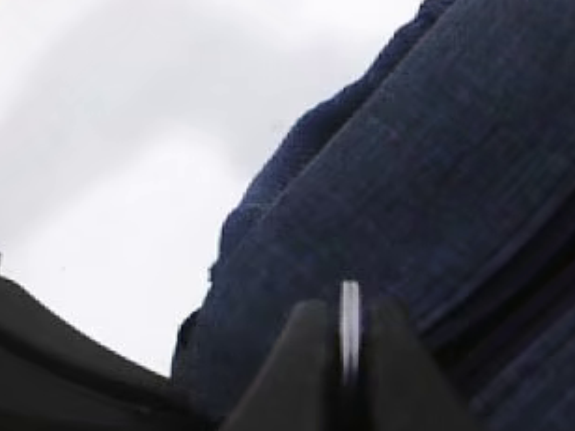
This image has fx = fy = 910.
Is the spot at pixel (4,144) in excess of 50 cm from the lens? Write 1 for yes and 0 for no.
1

Depth of the spot at pixel (51,273) from the viewer? Report lengths in centimetres. A rough figure will do. Number only.
59

Looking at this photo, is the spot at pixel (236,334) or the spot at pixel (56,217) farther from where the picture was taken?
spot at pixel (56,217)

Give me the range from the camera to the spot at pixel (15,351). Report lengths in centimetres. A rough figure will do. Number only.
20

Estimate how far from the lens the spot at pixel (305,68) is. Report lengths in centimetres. A rough figure will do. Number only.
56

Distance of the spot at pixel (316,362) from camera < 20 cm? Write 1 for yes and 0 for no.
1

